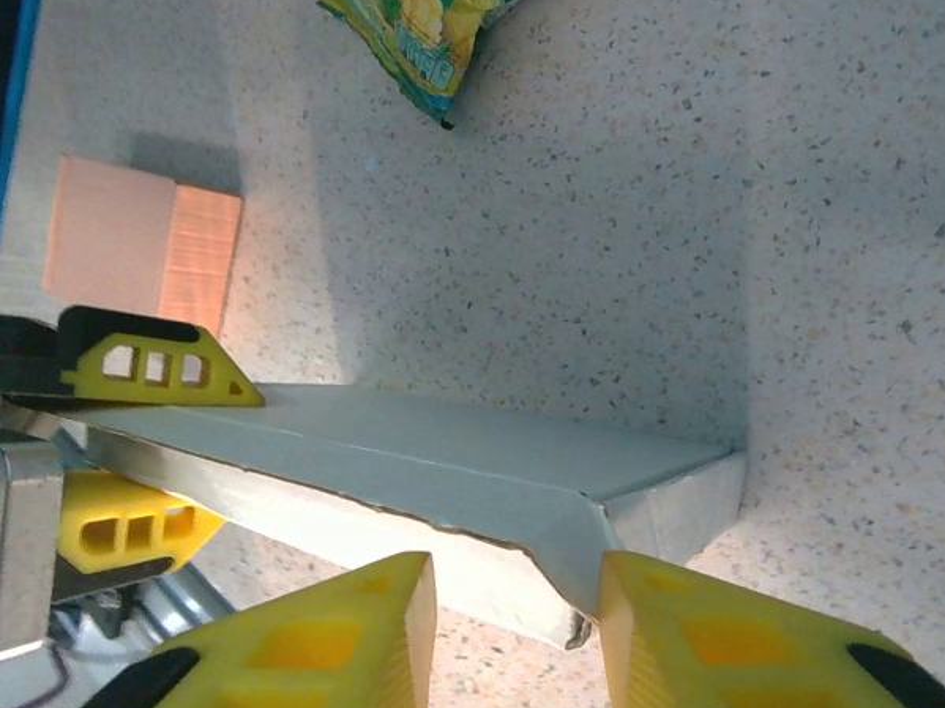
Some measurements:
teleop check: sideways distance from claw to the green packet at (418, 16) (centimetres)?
4.0 to the left
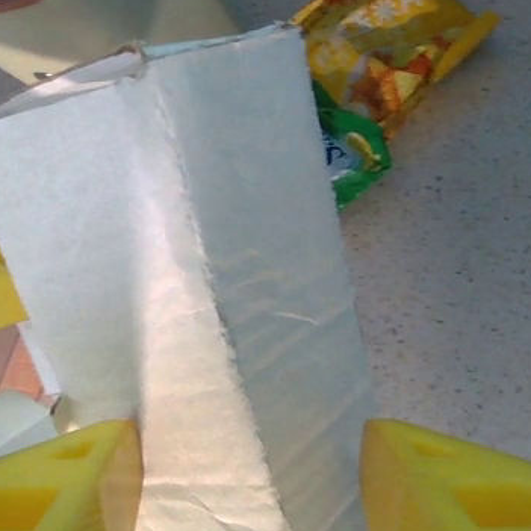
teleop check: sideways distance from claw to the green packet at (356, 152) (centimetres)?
7.4 to the right
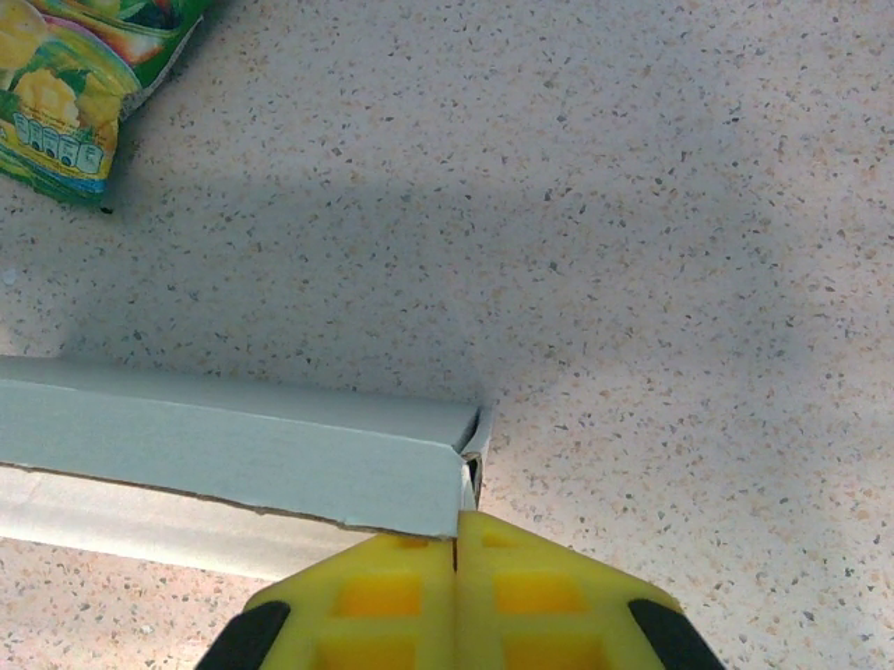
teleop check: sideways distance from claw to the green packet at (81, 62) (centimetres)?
15.4 to the left
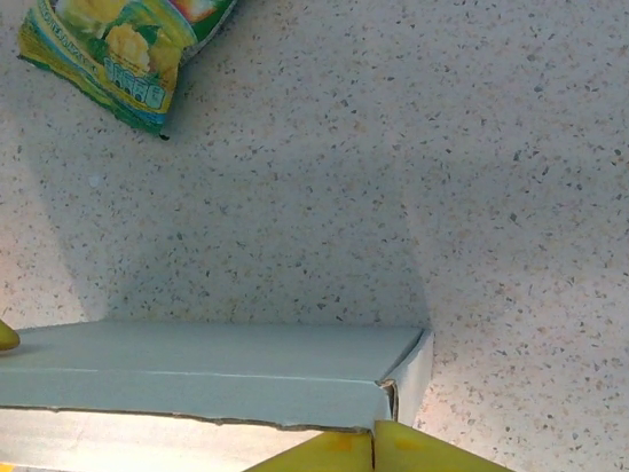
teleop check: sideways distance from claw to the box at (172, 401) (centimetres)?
4.7 to the left
